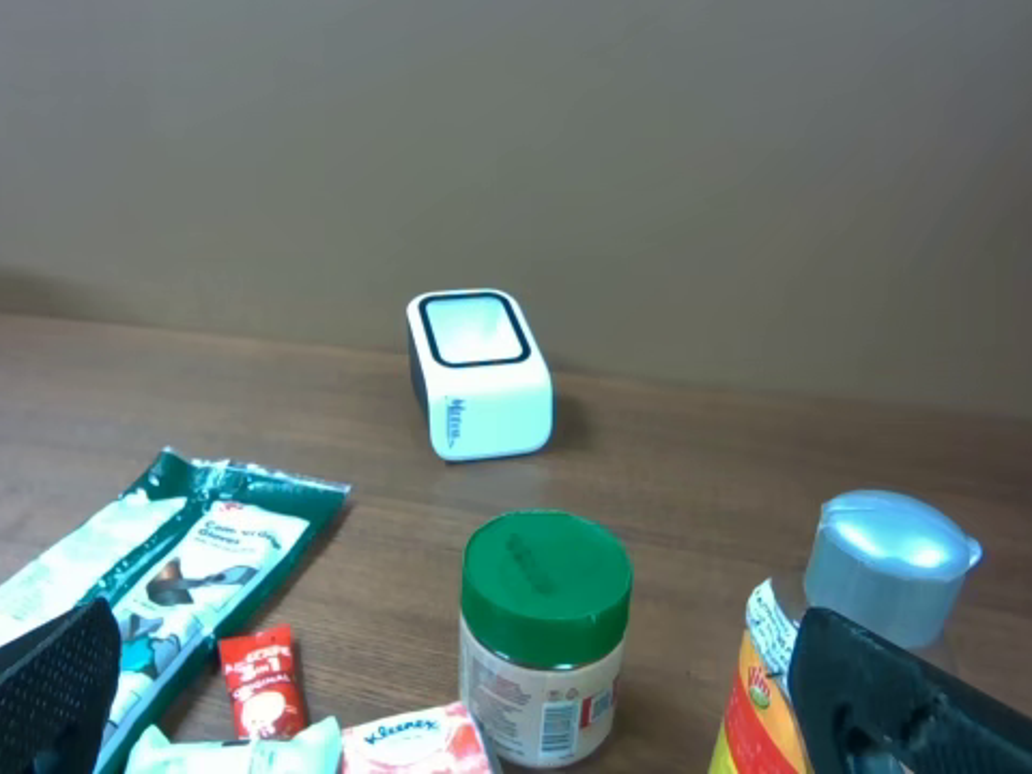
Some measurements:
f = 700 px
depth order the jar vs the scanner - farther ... scanner
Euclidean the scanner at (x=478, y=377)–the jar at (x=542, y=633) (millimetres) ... 260
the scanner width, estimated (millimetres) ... 95
